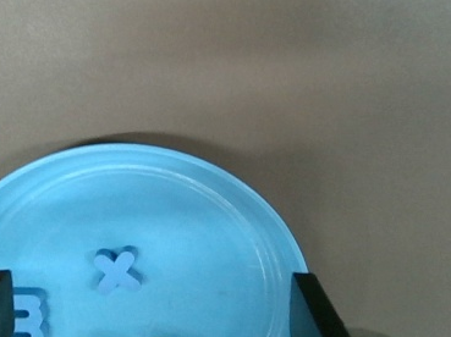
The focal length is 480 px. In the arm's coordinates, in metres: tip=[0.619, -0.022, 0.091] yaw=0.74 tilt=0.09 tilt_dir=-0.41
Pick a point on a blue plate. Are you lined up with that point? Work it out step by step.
Blue plate: pixel (132, 246)
Going straight down, the gripper lands at: (155, 206)
Error right in the image ≈ -0.014 m
Error up in the image ≈ -0.023 m
Image right, in the arm's axes = (cos(yaw), sin(yaw)) = (cos(0.74), sin(0.74)) = (0.738, 0.674)
Image up, in the arm's axes = (-sin(yaw), cos(yaw)) = (-0.674, 0.738)
Move = error right * image right + error up * image up = -0.014 * (0.738, 0.674) + (-0.023) * (-0.674, 0.738) = (0.005, -0.026) m
Goal = tip + move = (0.619, -0.022) + (0.005, -0.026) = (0.624, -0.048) m
Length of the move = sqrt(0.005^2 + (-0.026)^2) = 0.026 m
Lined up (within 0.02 m)? 0.026 >= 0.02, so no
